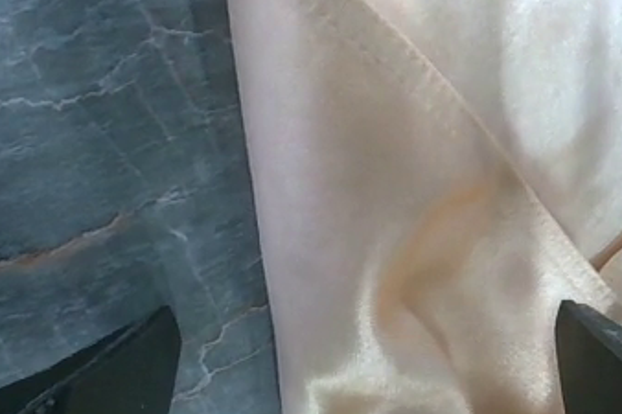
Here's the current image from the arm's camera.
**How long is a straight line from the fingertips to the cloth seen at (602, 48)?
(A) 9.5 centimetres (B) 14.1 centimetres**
(A)

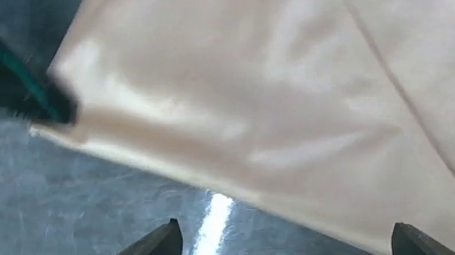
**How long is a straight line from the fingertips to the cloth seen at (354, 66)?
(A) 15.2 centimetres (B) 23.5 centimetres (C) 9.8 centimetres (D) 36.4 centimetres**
(C)

